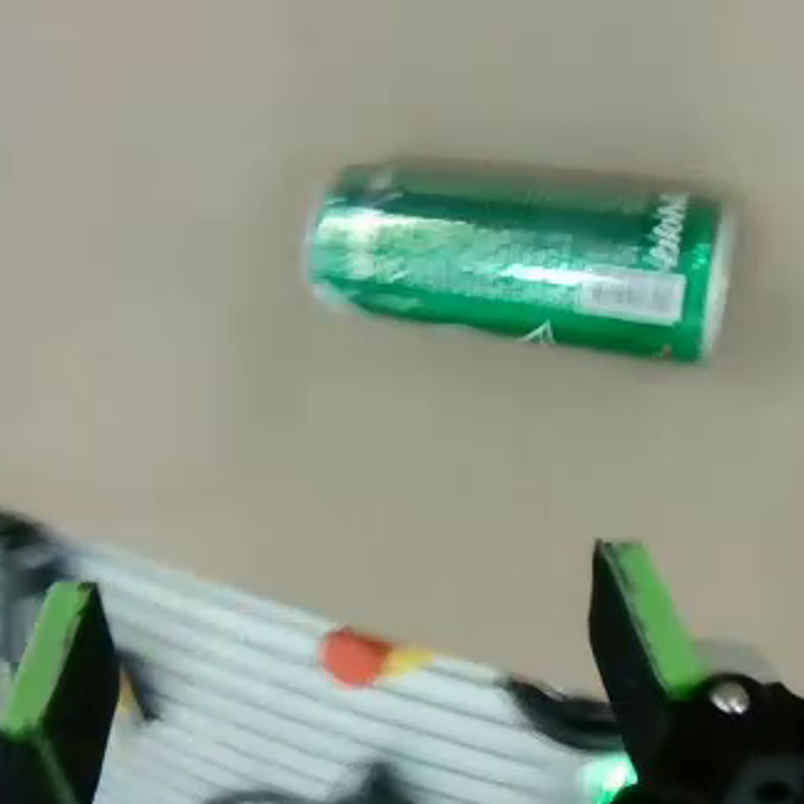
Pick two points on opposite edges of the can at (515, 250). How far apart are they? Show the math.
Actual span ≈ 13.5 cm
Opposite edges: (311, 221), (728, 281)
Span in the image = sqrt((728 - 311)^2 + (281 - 221)^2) = 421 px
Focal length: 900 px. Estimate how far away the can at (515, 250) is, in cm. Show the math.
Depth = focal length * actual span / span in the image = 900 * 13.5 / 421 = 28.9 cm
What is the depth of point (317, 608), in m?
0.40
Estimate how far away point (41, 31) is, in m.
0.39
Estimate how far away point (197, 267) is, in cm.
38.3
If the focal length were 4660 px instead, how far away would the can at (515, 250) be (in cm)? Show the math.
Depth = focal length * actual span / span in the image = 4660 * 13.5 / 421 = 149.4 cm
